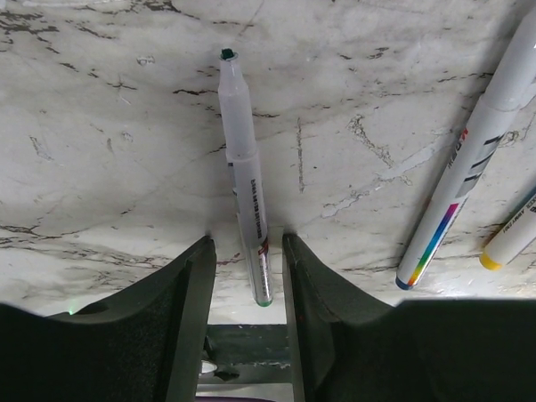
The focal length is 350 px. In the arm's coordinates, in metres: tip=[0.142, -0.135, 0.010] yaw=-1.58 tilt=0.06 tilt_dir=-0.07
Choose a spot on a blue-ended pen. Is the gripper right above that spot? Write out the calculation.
Blue-ended pen: pixel (475, 158)
Spot straight below the gripper: (248, 241)
Error right in the image ~ 0.068 m
Error up in the image ~ 0.056 m
Image right, in the arm's axes = (cos(yaw), sin(yaw)) = (cos(-1.58), sin(-1.58)) = (-0.009, -1.000)
Image up, in the arm's axes = (-sin(yaw), cos(yaw)) = (1.000, -0.009)
Move = error right * image right + error up * image up = 0.068 * (-0.009, -1.000) + 0.056 * (1.000, -0.009) = (0.055, -0.069) m
Target = tip + move = (0.142, -0.135) + (0.055, -0.069) = (0.197, -0.204) m
Length of the move = sqrt(0.055**2 + (-0.069)**2) = 0.088 m
Lined up (within 0.02 m)? 0.088 >= 0.02, so no
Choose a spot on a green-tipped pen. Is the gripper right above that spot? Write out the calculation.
Green-tipped pen: pixel (241, 167)
Spot straight below the gripper: (248, 241)
Error right in the image ~ 0.000 m
Error up in the image ~ 0.050 m
Image right, in the arm's axes = (cos(yaw), sin(yaw)) = (cos(-1.58), sin(-1.58)) = (-0.009, -1.000)
Image up, in the arm's axes = (-sin(yaw), cos(yaw)) = (1.000, -0.009)
Move = error right * image right + error up * image up = 0.000 * (-0.009, -1.000) + 0.050 * (1.000, -0.009) = (0.050, 0.000) m
Target = tip + move = (0.142, -0.135) + (0.050, 0.000) = (0.192, -0.135) m
Length of the move = sqrt(0.050**2 + 0.000**2) = 0.050 m
Lined up (within 0.02 m)? 0.050 >= 0.02, so no
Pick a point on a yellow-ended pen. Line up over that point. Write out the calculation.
Yellow-ended pen: pixel (513, 237)
Spot straight below the gripper: (248, 241)
Error right in the image ~ 0.103 m
Error up in the image ~ 0.014 m
Image right, in the arm's axes = (cos(yaw), sin(yaw)) = (cos(-1.58), sin(-1.58)) = (-0.009, -1.000)
Image up, in the arm's axes = (-sin(yaw), cos(yaw)) = (1.000, -0.009)
Move = error right * image right + error up * image up = 0.103 * (-0.009, -1.000) + 0.014 * (1.000, -0.009) = (0.013, -0.103) m
Target = tip + move = (0.142, -0.135) + (0.013, -0.103) = (0.155, -0.238) m
Length of the move = sqrt(0.013**2 + (-0.103)**2) = 0.104 m
Already lined up (within 0.02 m)? 0.104 >= 0.02, so no
